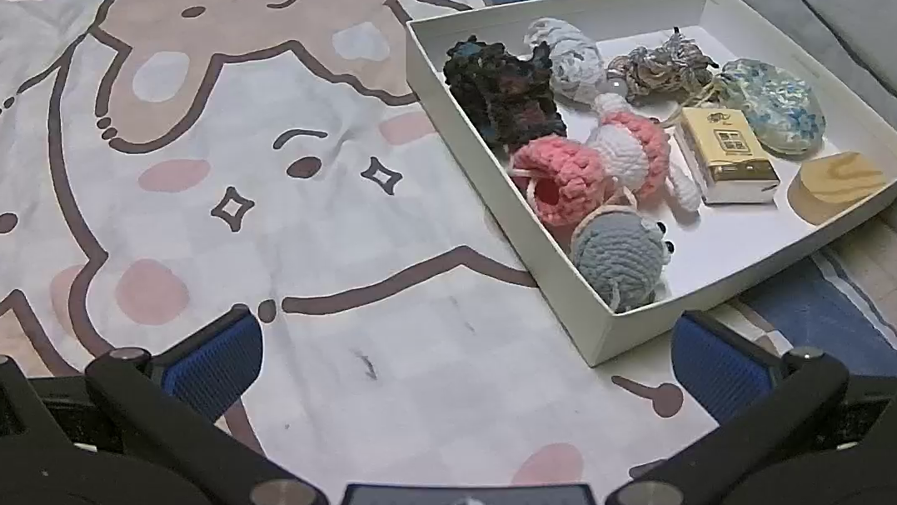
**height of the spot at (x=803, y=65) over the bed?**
approximately 4.7 centimeters

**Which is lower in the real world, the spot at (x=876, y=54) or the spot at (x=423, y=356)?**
the spot at (x=423, y=356)

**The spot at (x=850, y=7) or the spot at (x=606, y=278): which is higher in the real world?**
the spot at (x=850, y=7)

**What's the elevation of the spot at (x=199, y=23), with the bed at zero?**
approximately 0.0 centimeters

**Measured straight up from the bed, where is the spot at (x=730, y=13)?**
approximately 4.0 centimeters

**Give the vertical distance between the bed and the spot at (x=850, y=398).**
approximately 20.9 centimeters

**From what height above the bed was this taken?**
approximately 28.4 centimeters

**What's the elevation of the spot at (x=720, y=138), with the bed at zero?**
approximately 3.4 centimeters

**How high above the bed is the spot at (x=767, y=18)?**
approximately 5.4 centimeters

